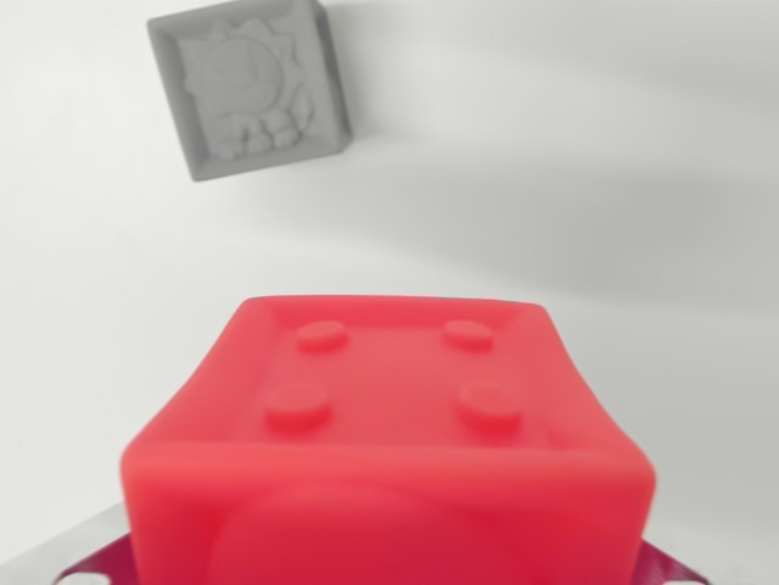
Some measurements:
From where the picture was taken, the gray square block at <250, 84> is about 20.9 cm away.
